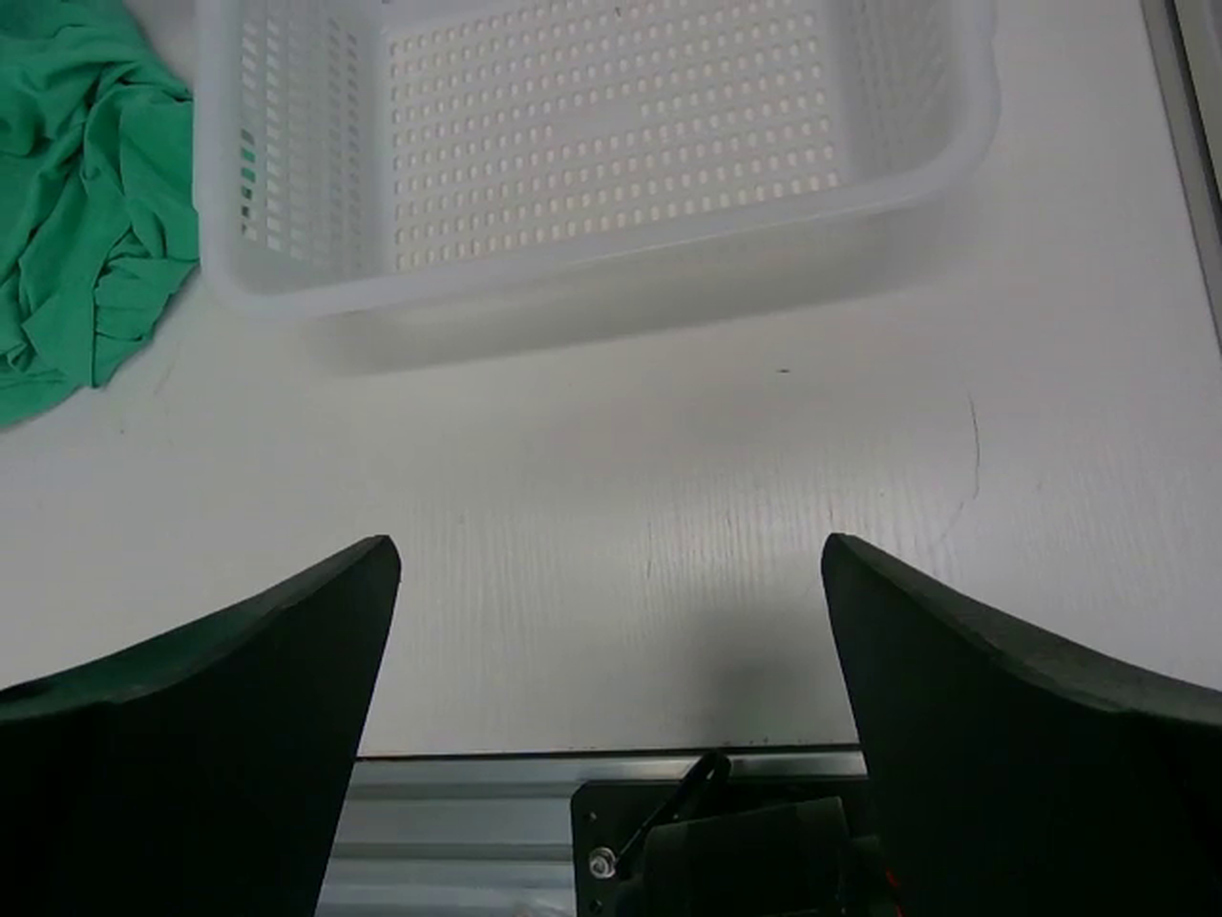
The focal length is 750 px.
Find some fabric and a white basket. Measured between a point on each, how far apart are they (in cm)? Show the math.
Fabric: at (100, 228), depth ~ 45.8 cm
White basket: at (401, 151), depth ~ 44.7 cm
Gap across the image ~ 19.6 cm
Depth gap = 45.8 - 44.7 = 1.1 cm
Total distance = sqrt(gap across the image**2 + depth gap**2) = sqrt(19.6**2 + 1.1**2) = 19.6 cm
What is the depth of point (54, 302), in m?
0.453
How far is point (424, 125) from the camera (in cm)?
44.6
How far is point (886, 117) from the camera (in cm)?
35.6
